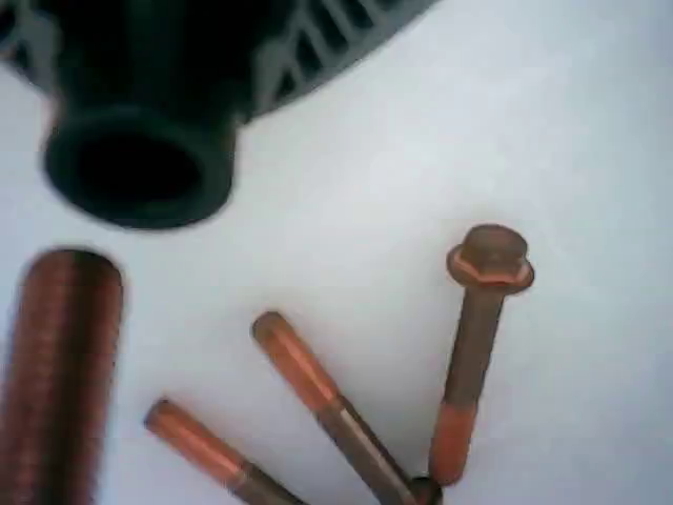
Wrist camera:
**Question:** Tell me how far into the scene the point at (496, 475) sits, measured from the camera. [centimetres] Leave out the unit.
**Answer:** 20.0

